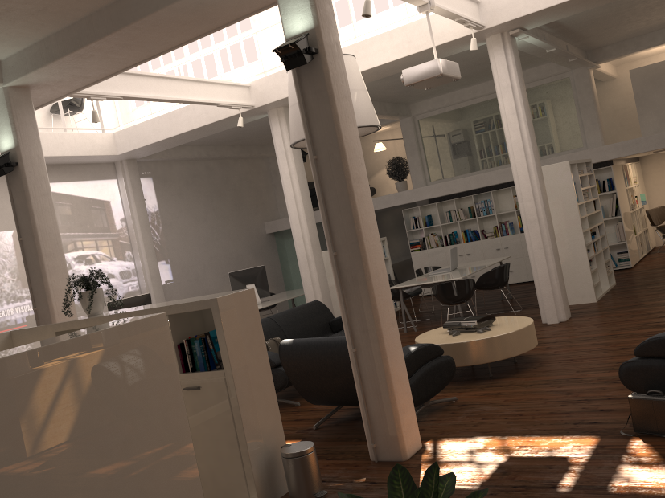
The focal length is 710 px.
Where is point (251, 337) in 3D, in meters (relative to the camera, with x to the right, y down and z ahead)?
(-0.74, 0.81, 6.49)

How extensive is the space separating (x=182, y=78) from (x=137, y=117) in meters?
5.29

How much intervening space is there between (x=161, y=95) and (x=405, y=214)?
970 centimetres

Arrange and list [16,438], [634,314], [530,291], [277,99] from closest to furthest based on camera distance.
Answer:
[16,438]
[634,314]
[277,99]
[530,291]

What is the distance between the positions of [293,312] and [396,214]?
13385 millimetres

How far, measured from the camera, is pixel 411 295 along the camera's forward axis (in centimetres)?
1489

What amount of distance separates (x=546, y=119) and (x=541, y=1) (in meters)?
7.64

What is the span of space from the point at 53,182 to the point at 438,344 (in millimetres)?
10236

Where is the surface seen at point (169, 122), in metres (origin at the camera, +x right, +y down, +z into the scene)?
(-3.51, -2.72, 15.22)

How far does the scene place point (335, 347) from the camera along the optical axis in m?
7.77

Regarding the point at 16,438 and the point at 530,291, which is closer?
the point at 16,438

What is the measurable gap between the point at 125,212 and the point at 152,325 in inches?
486

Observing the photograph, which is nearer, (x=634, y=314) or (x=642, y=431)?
(x=642, y=431)

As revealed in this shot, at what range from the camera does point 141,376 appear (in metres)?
5.33

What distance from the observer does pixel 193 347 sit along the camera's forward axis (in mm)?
6453

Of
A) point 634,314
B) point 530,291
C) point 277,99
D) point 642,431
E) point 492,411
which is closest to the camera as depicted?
point 642,431

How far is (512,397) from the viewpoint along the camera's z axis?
8233 mm

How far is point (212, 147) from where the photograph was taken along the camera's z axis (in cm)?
1992

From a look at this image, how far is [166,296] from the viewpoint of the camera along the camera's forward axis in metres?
18.0

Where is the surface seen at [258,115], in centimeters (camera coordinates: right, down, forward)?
(-156, -282, 1495)

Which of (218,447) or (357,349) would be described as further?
(357,349)

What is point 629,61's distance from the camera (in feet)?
67.0

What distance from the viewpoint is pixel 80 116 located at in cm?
1660
